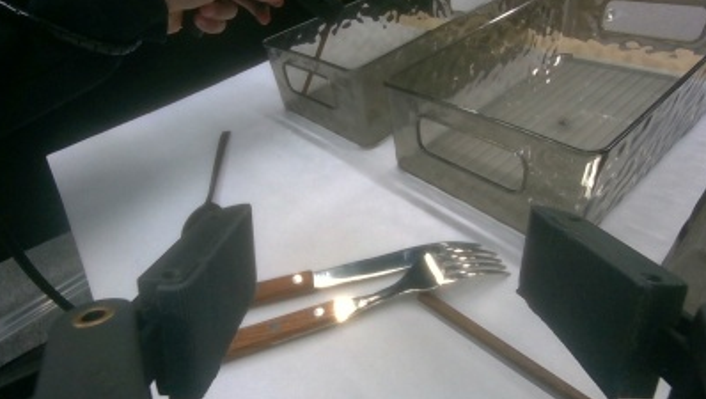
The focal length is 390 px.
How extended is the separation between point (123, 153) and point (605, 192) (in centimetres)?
45.3

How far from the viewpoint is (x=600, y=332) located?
2.87 inches

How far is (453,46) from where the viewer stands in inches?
12.13

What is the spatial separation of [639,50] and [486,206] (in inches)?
10.14

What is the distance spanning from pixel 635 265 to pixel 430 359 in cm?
14.9

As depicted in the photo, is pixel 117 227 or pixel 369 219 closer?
pixel 369 219

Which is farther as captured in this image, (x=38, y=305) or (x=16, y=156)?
(x=38, y=305)

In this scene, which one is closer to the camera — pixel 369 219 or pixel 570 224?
pixel 570 224

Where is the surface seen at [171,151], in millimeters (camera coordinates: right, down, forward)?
(-195, -51, 412)

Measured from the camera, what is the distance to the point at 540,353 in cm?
19.2

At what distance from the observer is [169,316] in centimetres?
6.3

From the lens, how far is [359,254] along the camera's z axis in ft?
0.858

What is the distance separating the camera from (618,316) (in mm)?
69

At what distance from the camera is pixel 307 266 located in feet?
0.854

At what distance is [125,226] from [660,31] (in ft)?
1.652

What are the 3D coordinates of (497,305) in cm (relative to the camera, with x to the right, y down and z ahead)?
(8.1, 6.0, 21.5)

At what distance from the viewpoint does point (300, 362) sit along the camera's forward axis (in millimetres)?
210

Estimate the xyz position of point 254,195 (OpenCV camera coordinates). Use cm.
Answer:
(-8.4, -0.3, 33.0)

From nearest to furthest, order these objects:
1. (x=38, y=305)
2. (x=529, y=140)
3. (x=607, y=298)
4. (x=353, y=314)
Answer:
(x=607, y=298) < (x=529, y=140) < (x=353, y=314) < (x=38, y=305)

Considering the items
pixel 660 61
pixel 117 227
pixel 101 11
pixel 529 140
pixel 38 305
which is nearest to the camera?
pixel 529 140

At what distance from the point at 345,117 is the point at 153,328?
11.90 inches

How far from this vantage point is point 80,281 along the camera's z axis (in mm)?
1177

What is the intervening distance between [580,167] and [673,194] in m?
0.118
